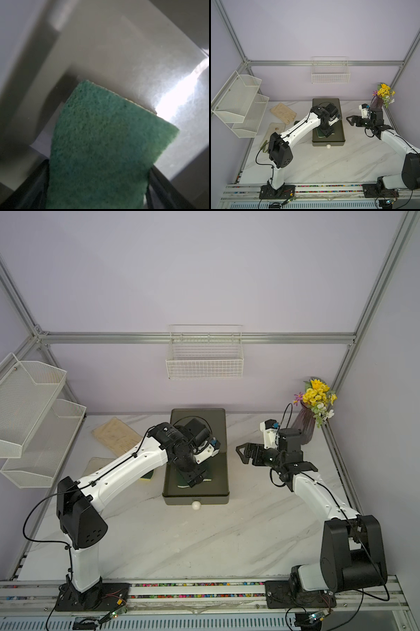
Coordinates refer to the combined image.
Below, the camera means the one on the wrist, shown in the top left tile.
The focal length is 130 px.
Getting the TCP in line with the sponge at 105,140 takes 5 millimetres right and 31 millimetres up.
